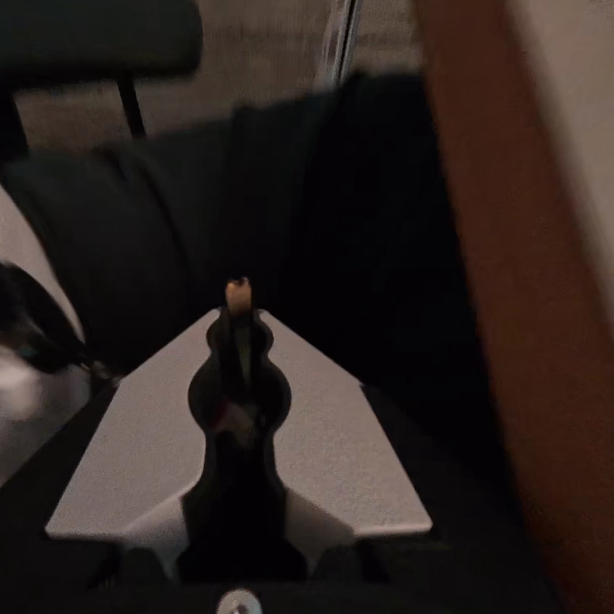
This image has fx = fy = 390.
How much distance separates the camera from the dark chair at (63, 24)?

approximately 22 cm

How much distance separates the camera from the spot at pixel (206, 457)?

approximately 7 cm

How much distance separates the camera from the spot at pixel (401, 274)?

approximately 14 cm

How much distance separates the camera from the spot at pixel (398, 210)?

approximately 16 cm

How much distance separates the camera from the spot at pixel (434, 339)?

approximately 12 cm

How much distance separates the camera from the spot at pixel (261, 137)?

approximately 23 cm

